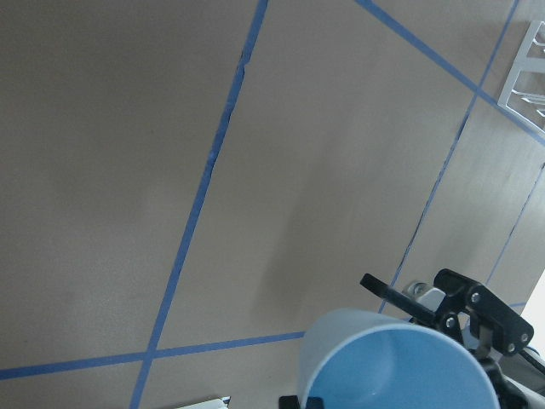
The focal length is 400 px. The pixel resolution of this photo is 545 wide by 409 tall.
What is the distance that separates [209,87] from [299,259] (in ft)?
0.774

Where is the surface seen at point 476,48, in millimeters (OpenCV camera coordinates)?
(274, -213, 532)

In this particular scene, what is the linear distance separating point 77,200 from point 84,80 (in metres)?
0.088

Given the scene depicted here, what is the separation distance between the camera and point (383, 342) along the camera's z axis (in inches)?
9.63

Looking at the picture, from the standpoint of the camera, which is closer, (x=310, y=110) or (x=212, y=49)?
(x=212, y=49)

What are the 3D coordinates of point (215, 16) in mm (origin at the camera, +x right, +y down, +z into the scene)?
(-45, -148, 308)

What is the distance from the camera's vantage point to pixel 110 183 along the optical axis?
0.308 metres

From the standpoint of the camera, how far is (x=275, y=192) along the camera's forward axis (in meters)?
0.413

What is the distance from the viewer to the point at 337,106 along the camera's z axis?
42.1 centimetres

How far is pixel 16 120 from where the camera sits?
0.256m

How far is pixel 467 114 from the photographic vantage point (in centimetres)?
58.0

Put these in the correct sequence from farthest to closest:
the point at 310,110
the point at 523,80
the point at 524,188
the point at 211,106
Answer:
the point at 524,188 > the point at 523,80 > the point at 310,110 > the point at 211,106

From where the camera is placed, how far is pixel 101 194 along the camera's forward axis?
0.307 meters

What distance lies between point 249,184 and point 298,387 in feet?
0.739

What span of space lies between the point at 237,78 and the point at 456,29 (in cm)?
31.9

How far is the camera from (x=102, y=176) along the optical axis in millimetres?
302

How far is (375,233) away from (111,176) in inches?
14.54

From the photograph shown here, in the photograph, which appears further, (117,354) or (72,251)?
(117,354)

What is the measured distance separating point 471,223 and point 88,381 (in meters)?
0.663

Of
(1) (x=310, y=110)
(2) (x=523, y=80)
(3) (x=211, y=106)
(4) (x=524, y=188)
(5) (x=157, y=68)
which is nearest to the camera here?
(5) (x=157, y=68)

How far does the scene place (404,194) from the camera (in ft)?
1.843

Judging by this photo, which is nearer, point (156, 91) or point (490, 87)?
point (156, 91)

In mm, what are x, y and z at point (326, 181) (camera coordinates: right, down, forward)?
(61, -29, 454)
